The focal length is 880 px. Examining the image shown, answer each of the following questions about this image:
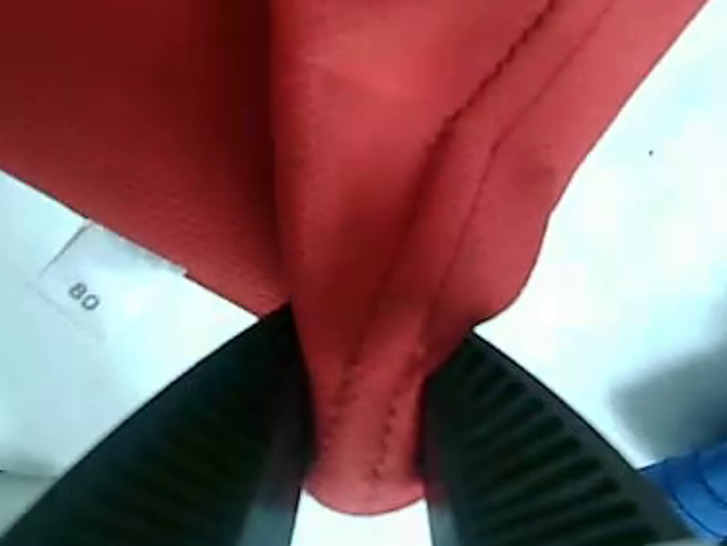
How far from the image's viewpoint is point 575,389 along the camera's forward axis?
0.193 m

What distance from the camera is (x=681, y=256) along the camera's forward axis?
16.2 cm

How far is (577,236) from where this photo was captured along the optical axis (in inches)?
6.47

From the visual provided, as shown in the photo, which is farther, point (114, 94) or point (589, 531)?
point (114, 94)

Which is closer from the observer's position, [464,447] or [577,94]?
[464,447]

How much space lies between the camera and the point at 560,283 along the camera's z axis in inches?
6.82

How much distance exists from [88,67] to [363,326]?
0.064m

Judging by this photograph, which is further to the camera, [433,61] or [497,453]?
[433,61]

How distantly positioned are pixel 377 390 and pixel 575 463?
34mm

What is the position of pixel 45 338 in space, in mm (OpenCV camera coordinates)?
(-75, 15, 217)

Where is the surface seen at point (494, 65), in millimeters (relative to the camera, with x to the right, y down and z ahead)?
(19, -31, 127)

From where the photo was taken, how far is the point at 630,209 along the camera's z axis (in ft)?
0.517

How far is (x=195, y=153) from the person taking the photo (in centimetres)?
14.8

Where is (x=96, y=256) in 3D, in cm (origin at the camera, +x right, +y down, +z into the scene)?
(-5.7, -0.4, 19.5)

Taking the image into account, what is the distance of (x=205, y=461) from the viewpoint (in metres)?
0.100

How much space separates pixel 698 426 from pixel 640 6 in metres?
0.107

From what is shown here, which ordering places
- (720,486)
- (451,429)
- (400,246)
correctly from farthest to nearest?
(720,486) > (400,246) > (451,429)

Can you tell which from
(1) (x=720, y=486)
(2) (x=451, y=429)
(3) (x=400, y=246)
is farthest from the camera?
(1) (x=720, y=486)

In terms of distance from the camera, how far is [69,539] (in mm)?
87

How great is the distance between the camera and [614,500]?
91 mm

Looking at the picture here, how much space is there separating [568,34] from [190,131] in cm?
6.4

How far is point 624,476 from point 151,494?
0.162ft

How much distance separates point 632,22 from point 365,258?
0.052m
